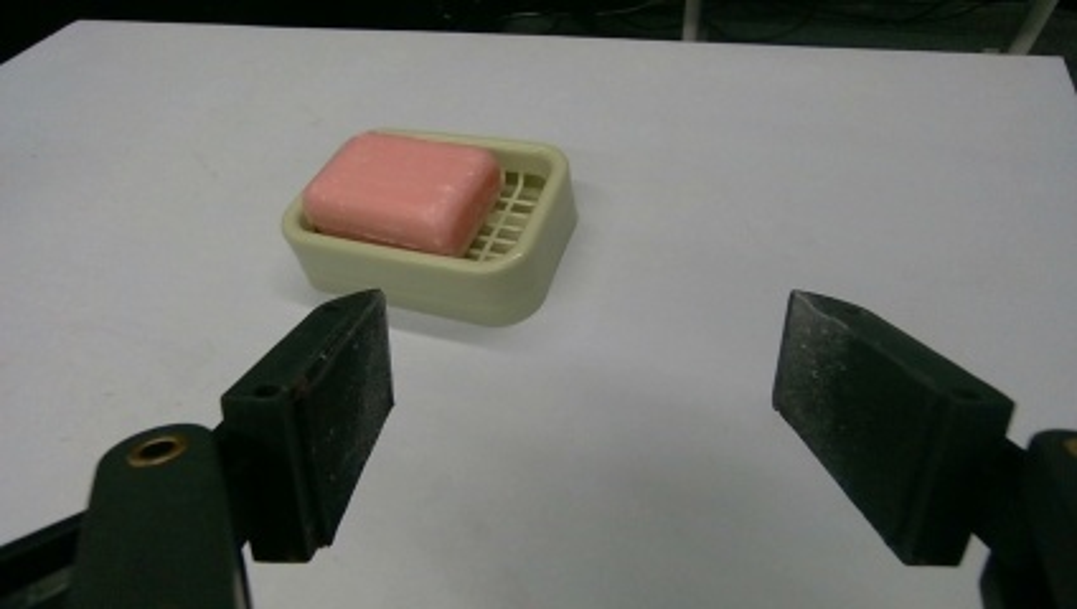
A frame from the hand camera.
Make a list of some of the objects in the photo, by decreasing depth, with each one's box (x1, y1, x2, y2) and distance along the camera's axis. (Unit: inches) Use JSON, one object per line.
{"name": "pink soap bar", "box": [302, 132, 500, 256], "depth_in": 9.0}
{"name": "beige plastic soap dish", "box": [282, 129, 577, 325], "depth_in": 8.5}

